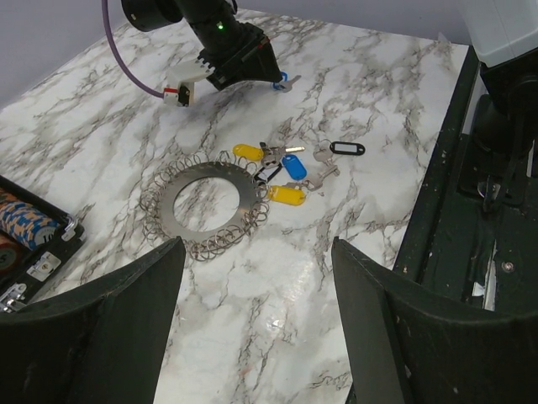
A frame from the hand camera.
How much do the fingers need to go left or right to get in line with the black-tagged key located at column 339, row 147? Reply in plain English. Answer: The lateral move that lines the hand up with the black-tagged key located at column 339, row 147 is 4.0 inches to the right.
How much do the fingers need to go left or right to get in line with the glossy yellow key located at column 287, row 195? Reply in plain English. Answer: The lateral move that lines the hand up with the glossy yellow key located at column 287, row 195 is 1.0 inches to the right.
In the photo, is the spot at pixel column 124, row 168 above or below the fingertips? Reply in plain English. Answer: In the photo, the spot at pixel column 124, row 168 is above the fingertips.
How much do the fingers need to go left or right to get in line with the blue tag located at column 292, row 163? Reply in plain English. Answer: The lateral move that lines the hand up with the blue tag located at column 292, row 163 is 1.4 inches to the right.
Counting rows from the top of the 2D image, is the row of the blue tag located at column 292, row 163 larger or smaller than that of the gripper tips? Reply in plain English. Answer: The row number is smaller for the blue tag located at column 292, row 163.
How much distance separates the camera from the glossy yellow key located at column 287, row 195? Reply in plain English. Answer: In this image, the depth of the glossy yellow key located at column 287, row 195 is roughly 16.3 inches.
